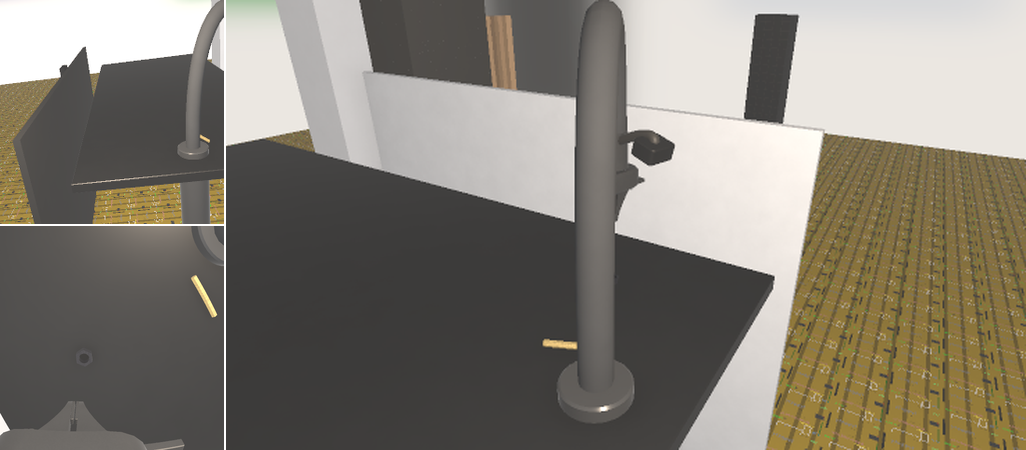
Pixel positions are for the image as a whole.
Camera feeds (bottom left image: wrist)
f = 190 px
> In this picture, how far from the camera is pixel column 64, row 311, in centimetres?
It's roughly 22.8 centimetres from the lens.
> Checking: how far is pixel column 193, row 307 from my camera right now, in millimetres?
243 millimetres, roughly.
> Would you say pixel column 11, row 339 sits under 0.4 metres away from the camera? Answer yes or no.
Yes
